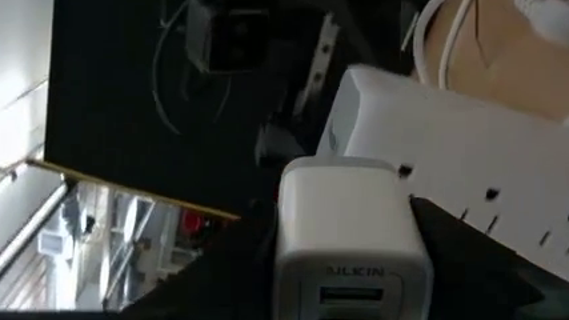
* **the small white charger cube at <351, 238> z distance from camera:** 8 cm.
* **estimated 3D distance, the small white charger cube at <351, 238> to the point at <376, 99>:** 9 cm.
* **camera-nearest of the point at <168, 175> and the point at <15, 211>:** The point at <168, 175>.
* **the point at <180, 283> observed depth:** 7 cm.
